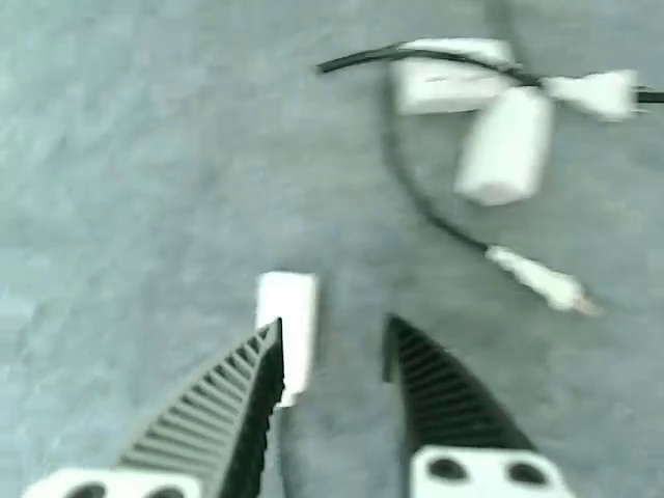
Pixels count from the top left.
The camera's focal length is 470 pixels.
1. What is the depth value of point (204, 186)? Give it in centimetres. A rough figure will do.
Approximately 20 centimetres.
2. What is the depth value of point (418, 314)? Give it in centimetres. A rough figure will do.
Approximately 21 centimetres.
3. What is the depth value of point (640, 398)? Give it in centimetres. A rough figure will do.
Approximately 22 centimetres.
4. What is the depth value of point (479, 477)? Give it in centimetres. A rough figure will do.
Approximately 7 centimetres.
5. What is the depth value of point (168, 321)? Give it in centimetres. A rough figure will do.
Approximately 20 centimetres.
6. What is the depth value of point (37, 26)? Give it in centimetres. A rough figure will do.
Approximately 20 centimetres.
